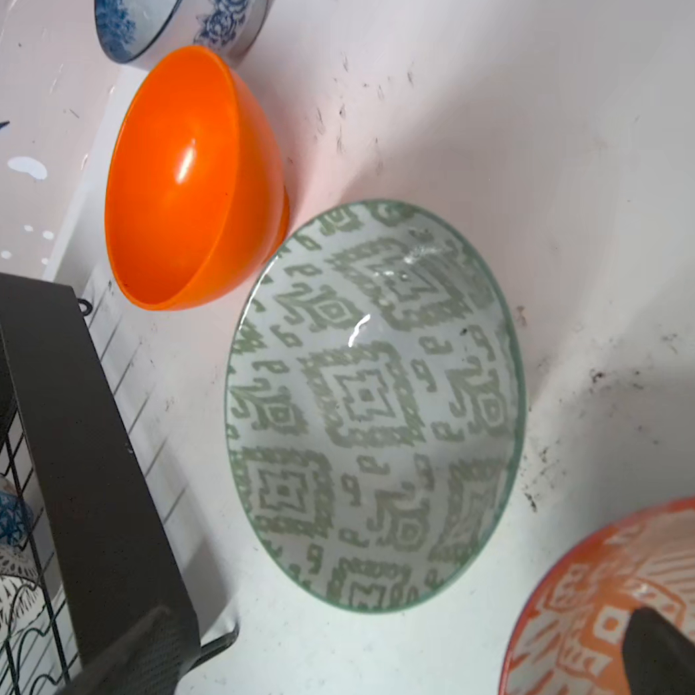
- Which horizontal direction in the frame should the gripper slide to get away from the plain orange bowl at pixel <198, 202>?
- right
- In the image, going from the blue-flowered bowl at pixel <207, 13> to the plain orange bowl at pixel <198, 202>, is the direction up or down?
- down
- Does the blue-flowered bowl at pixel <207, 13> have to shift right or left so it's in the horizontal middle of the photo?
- right
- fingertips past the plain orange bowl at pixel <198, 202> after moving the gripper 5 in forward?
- no
